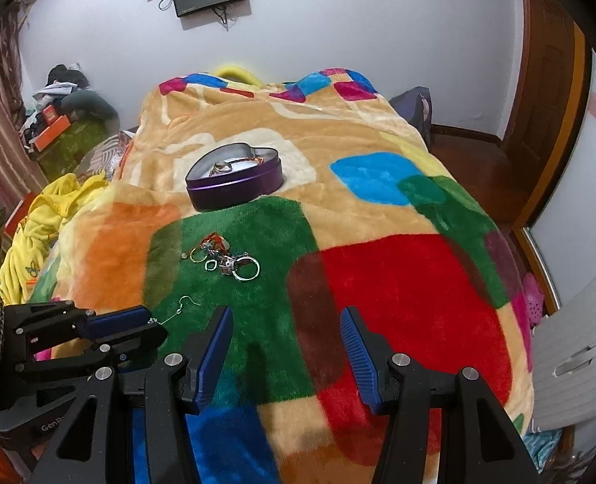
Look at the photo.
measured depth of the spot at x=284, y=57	1156 mm
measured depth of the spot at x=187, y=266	190 mm
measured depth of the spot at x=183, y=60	1089 mm
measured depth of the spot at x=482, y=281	155 mm
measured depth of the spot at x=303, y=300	161 mm
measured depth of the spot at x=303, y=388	123 mm
